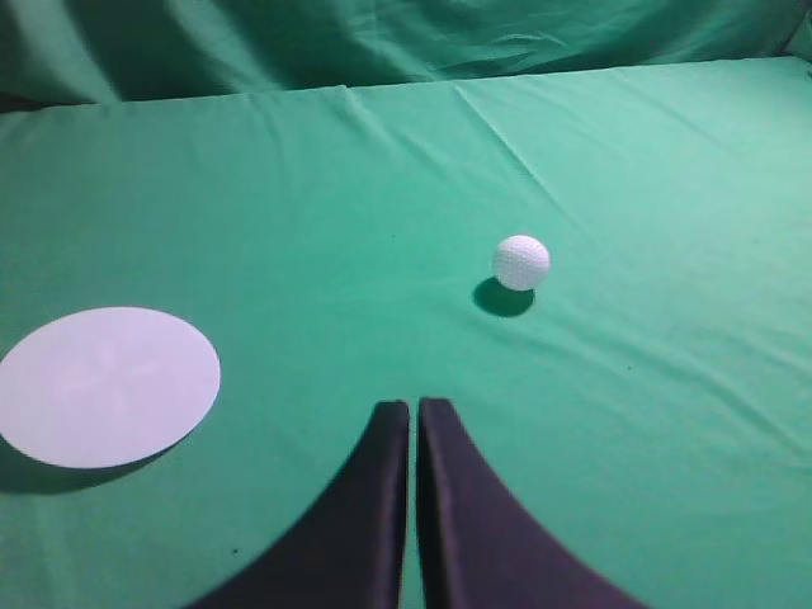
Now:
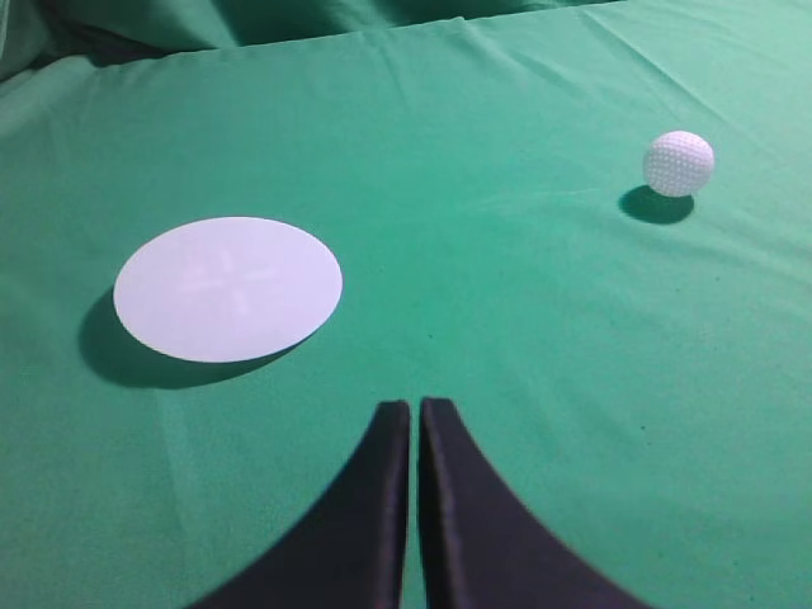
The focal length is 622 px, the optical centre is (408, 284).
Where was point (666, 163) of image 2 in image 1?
[511, 264]
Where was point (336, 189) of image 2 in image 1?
[218, 271]
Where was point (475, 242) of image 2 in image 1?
[346, 332]
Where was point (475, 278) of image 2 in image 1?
[345, 370]
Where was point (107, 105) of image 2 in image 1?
out of view
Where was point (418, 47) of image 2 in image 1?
[301, 116]
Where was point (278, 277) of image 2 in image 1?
[157, 371]
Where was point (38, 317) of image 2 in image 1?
out of view
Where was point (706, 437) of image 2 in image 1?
hidden
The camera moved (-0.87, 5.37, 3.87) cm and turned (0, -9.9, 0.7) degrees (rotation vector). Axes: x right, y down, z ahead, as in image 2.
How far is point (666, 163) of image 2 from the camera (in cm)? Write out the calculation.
Match in image 1: (511, 264)
Lens distortion: small
Without the rotation = (511, 264) rotated by (0, 9.9, -0.7) degrees = (626, 261)
Shift in y = 261 − 163 = 98 px
Pixels from centre = 261 − 284 = -23 px
Depth = (focal length × move down − pixels from centre × move ahead) / shift = (622 × 5.37 − (-23) × 3.87) / 98 = (3340.14 − (-89.01)) / 98 = 3429.15 / 98 = 35.0 cm
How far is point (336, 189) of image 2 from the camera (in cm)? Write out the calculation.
Match in image 1: (218, 271)
Lens distortion: small
Without the rotation = (218, 271) rotated by (0, 9.9, -0.7) degrees = (331, 273)
Shift in y = 273 − 189 = 84 px
Pixels from centre = 273 − 284 = -11 px
Depth = (focal length × move down − pixels from centre × move ahead) / shift = (622 × 5.37 − (-11) × 3.87) / 84 = (3340.14 − (-42.57)) / 84 = 3382.71 / 84 = 40.3 cm
